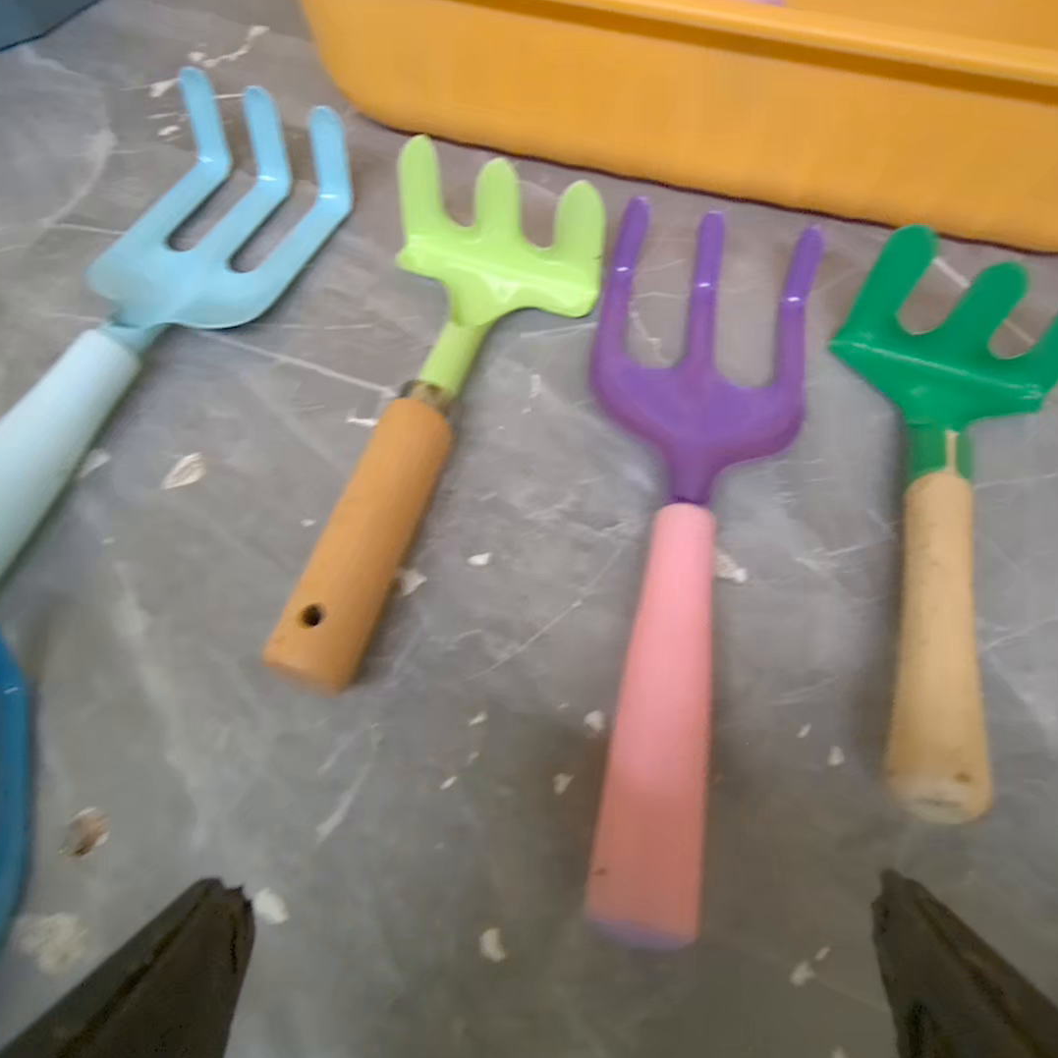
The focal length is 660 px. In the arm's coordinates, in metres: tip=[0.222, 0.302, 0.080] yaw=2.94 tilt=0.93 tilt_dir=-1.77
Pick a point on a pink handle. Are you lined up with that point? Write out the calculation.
Pink handle: at (648, 842)
Going straight down, the gripper lands at: (536, 906)
Error right in the image ≈ 0.025 m
Error up in the image ≈ 0.012 m
Image right, in the arm's axes = (cos(yaw), sin(yaw)) = (cos(2.94), sin(2.94)) = (-0.980, 0.200)
Image up, in the arm's axes = (-sin(yaw), cos(yaw)) = (-0.200, -0.980)
Move = error right * image right + error up * image up = 0.025 * (-0.980, 0.200) + 0.012 * (-0.200, -0.980) = (-0.027, -0.007) m
New position = tip + move = (0.222, 0.302) + (-0.027, -0.007) = (0.195, 0.295) m
Distance to move = sqrt((-0.027)^2 + (-0.007)^2) = 0.028 m
Lined up (within 0.02 m)? 0.028 >= 0.02, so no
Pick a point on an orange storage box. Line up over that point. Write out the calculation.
Orange storage box: at (1002, 93)
Going straight down, the gripper lands at: (536, 906)
Error right in the image ≈ 0.142 m
Error up in the image ≈ 0.211 m
Image right, in the arm's axes = (cos(yaw), sin(yaw)) = (cos(2.94), sin(2.94)) = (-0.980, 0.200)
Image up, in the arm's axes = (-sin(yaw), cos(yaw)) = (-0.200, -0.980)
Move = error right * image right + error up * image up = 0.142 * (-0.980, 0.200) + 0.211 * (-0.200, -0.980) = (-0.181, -0.178) m
New position = tip + move = (0.222, 0.302) + (-0.181, -0.178) = (0.041, 0.124) m
Distance to move = sqrt((-0.181)^2 + (-0.178)^2) = 0.254 m
Lined up before moving (within 0.02 m)? 0.254 >= 0.02, so no
